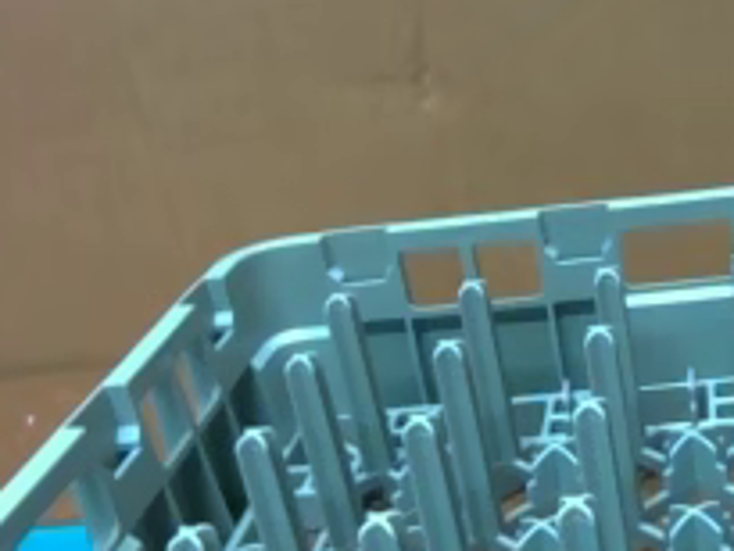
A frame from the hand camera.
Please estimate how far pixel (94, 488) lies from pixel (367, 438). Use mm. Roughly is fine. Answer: ~136 mm
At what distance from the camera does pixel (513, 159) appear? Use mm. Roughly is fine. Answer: ~611 mm
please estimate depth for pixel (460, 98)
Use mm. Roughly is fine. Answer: ~606 mm
